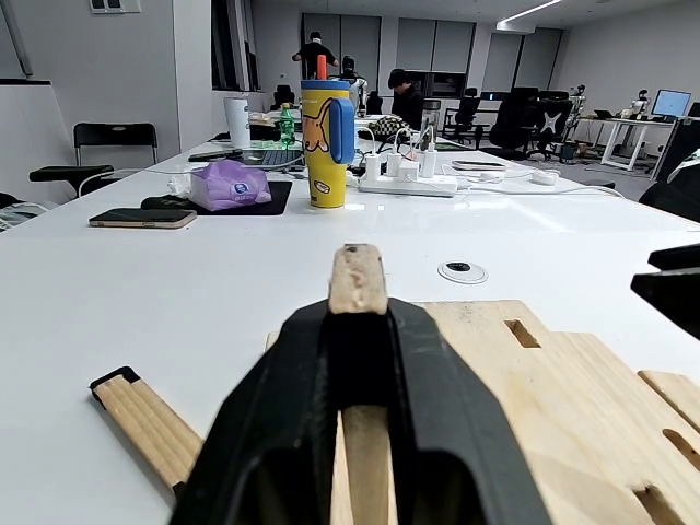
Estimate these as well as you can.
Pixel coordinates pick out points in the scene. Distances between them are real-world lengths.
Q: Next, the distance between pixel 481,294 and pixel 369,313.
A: 0.308m.
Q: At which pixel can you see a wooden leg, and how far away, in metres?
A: 359,278, 0.084m
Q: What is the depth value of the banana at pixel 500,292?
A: Not found.
